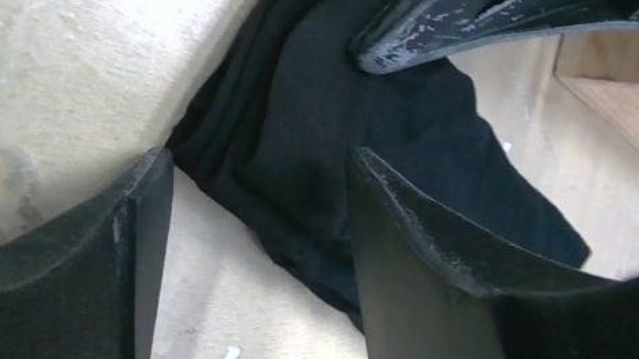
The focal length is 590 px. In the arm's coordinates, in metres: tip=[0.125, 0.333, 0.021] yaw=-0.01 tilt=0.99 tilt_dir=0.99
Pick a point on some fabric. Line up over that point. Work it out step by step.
Fabric: at (287, 109)
Where the gripper would land: (237, 153)
Error right in the picture: about 0.015 m
Error up in the picture: about 0.011 m
Picture right, in the arm's axes = (cos(yaw), sin(yaw)) = (cos(-0.01), sin(-0.01)) = (1.000, -0.010)
Picture up, in the arm's axes = (-sin(yaw), cos(yaw)) = (0.010, 1.000)
Move = error right * picture right + error up * picture up = 0.015 * (1.000, -0.010) + 0.011 * (0.010, 1.000) = (0.015, 0.011) m
Target = tip + move = (0.125, 0.333) + (0.015, 0.011) = (0.140, 0.344) m
Length of the move = sqrt(0.015^2 + 0.011^2) = 0.019 m
Lined up before moving (within 0.02 m)? 0.019 < 0.02, so yes
